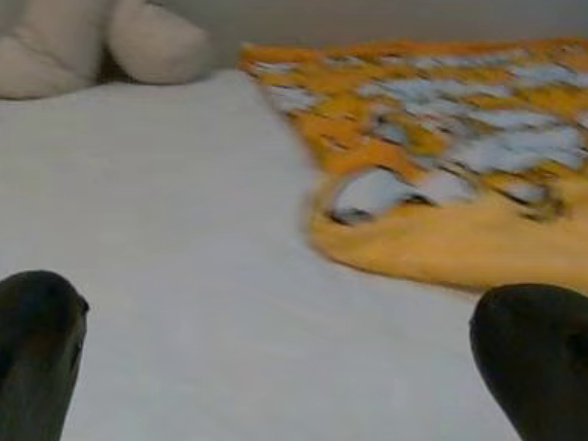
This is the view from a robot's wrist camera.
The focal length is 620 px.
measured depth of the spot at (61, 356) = 91 mm
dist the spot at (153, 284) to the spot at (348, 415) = 209 mm
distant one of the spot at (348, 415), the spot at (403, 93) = The spot at (403, 93)
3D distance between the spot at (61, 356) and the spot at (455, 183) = 565 mm
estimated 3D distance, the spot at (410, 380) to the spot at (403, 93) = 705 mm
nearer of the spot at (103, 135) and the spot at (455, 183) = The spot at (455, 183)
